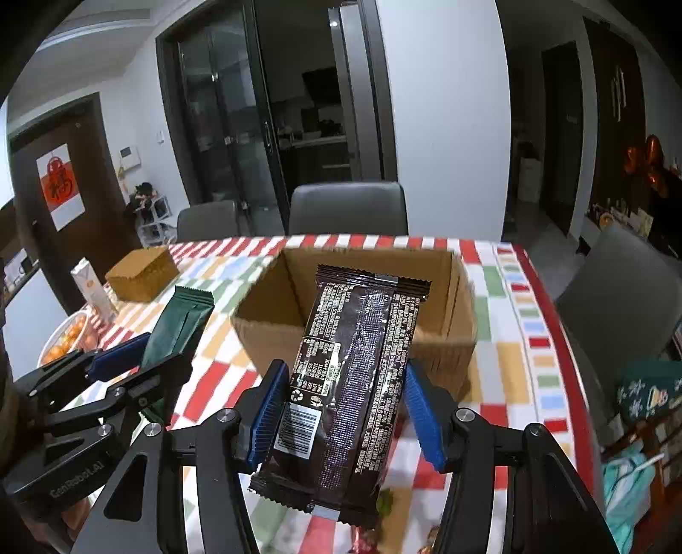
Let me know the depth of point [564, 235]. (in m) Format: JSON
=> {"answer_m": 1.999}
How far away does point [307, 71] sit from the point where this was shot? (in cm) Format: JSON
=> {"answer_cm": 253.5}
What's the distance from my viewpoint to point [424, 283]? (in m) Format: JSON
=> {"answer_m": 0.128}
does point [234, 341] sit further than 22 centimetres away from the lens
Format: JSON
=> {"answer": true}
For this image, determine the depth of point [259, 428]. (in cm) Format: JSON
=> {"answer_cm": 7.3}
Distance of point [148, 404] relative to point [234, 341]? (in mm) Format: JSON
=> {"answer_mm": 356}
